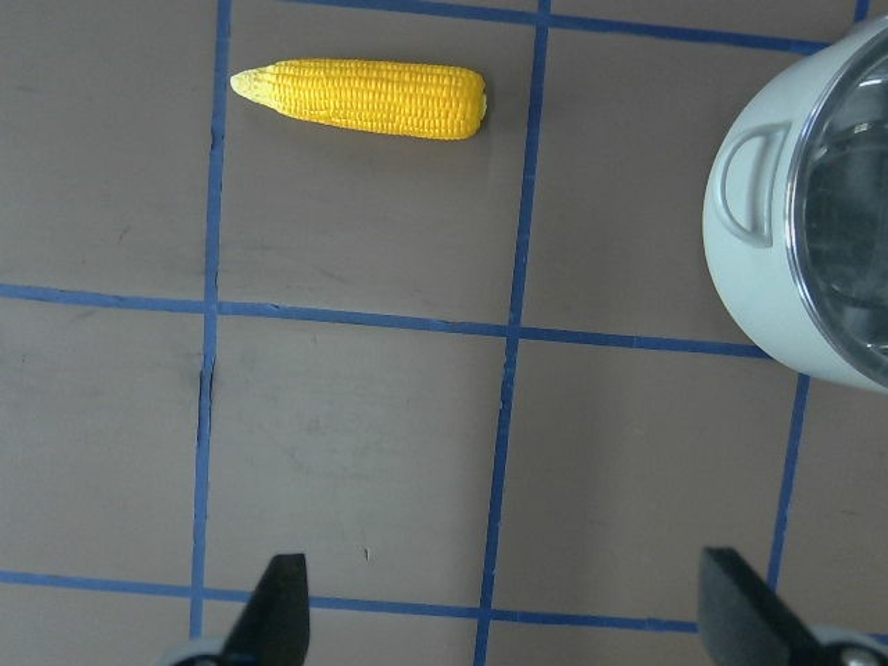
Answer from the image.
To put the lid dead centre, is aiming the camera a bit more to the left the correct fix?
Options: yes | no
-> no
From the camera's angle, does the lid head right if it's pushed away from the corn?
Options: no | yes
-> yes
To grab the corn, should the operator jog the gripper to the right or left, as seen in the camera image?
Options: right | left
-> left
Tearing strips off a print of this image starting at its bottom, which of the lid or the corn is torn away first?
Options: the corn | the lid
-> the lid
